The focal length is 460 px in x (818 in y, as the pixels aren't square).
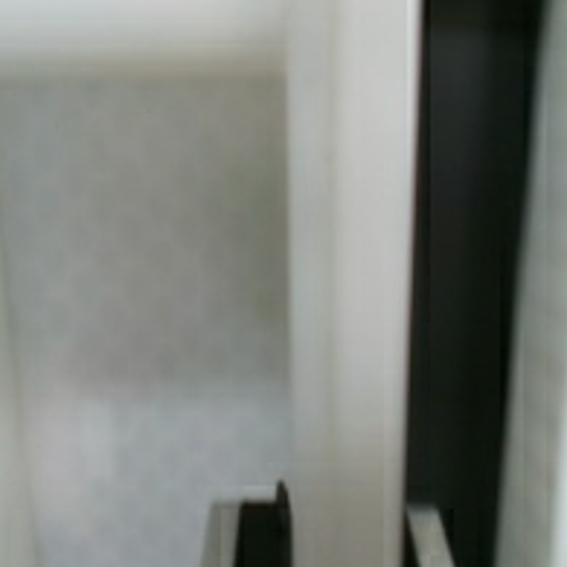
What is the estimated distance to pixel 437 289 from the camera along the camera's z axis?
0.522 ft

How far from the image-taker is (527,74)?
0.156 metres

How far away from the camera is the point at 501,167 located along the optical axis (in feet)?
0.517

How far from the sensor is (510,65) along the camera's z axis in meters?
0.155

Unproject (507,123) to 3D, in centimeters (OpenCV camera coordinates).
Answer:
(7.7, -3.1, 15.6)

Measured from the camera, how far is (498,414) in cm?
16.5

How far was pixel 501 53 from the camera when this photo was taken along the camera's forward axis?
0.505ft

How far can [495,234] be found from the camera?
160mm

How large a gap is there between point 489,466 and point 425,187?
0.208 ft

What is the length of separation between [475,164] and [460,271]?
0.021 meters

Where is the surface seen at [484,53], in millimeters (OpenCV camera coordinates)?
(67, -43, 154)

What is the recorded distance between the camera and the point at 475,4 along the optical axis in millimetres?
152

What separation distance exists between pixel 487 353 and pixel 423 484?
35 millimetres

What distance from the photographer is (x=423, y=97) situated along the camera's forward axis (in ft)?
0.502

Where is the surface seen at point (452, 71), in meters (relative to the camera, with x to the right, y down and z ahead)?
(0.056, -0.040, 0.153)
